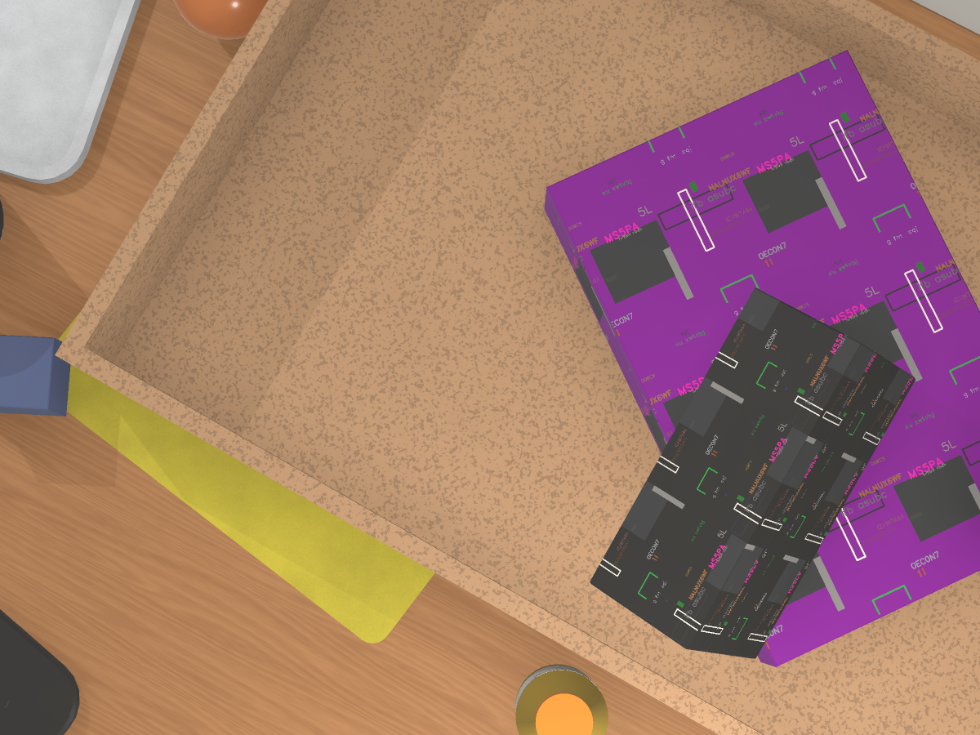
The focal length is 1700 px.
1. Are the camera and the box at (x=829, y=251) separated by more than 200 cm? Answer yes or no.
no
2. how far is pixel (x=413, y=104) from the box at (x=829, y=251) in real life
(Unit: centimeters)
approx. 26.6 cm
3. Could you estimate how far pixel (x=847, y=29) is from the camera in centimeters?
approx. 98.4 cm
4. Between pixel (x=773, y=339) and pixel (x=413, y=104), which is nearer the lens?
pixel (x=773, y=339)
5. Kindly provide the distance between pixel (x=753, y=579) and pixel (x=847, y=29). (Unit: centimeters)
approx. 33.1 cm
6. what is distance of pixel (x=965, y=245) to the camera
(Unit: centimeters)
approx. 101.8 cm
7. Can you tell how far pixel (x=180, y=242) is from the camera in centimeters?
approx. 101.2 cm
8. Find the depth of pixel (x=753, y=579). (Unit: centimeters)
approx. 87.8 cm
